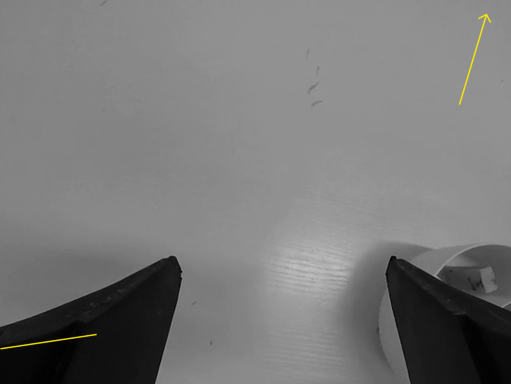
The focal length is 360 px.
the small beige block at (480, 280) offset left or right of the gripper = 16 centimetres to the right
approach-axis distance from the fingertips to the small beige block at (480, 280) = 7 centimetres
